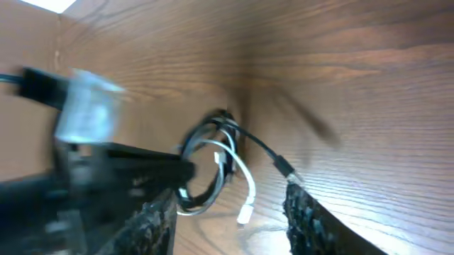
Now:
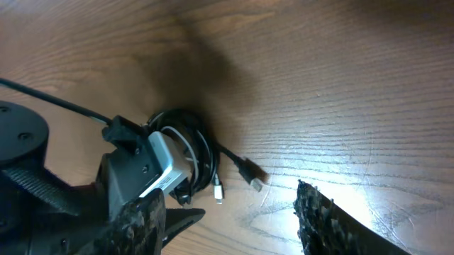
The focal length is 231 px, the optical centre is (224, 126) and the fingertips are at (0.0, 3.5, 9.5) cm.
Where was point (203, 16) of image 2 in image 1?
[304, 62]
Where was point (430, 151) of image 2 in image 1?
out of view
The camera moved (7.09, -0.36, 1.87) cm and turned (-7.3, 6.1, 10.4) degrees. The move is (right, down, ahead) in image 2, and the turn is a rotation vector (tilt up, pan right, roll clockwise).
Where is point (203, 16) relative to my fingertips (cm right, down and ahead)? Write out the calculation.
Match in image 1: (304, 62)
Lens distortion: small
With the camera's turn undone = (304, 62) rotated by (7.3, -6.1, -10.4) degrees = (265, 20)
Parallax in x = 265 - 203 = 62 px
Pixels from centre = 265 - 224 = 41 px
Depth = (focal length * move right - pixels from centre * move ahead) / parallax = (231 * 7.09 - 41 * 1.87) / 62 = (1637.79 - 76.67) / 62 = 1561.12 / 62 = 25.2 cm
Right of the camera = (x - centre x) * depth / focal length = (203 - 224) * 25.2 / 231 = -2.3 cm
Down from the camera = (y - centre y) * depth / focal length = (16 - 126) * 25.2 / 231 = -12.0 cm
Offset = (right, down, depth) - fingertips = (-2.3, -12.0, 25.2) - (0.0, 3.5, 9.5) = (-2.3, -15.5, 15.7) cm
Between the fingers? no
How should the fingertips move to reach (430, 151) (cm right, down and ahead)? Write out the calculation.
Match in image 1: out of view, so can't triangulate
Depth ~ 17.8 cm
Right of the camera = (x - centre x) * depth / focal length = (430 - 224) * 17.8 / 231 = 15.9 cm
Down from the camera = (y - centre y) * depth / focal length = (151 - 126) * 17.8 / 231 = 1.9 cm
Offset = (right, down, depth) - fingertips = (15.9, 1.9, 17.8) - (0.0, 3.5, 9.5) = (15.9, -1.6, 8.3) cm
Between the fingers? no
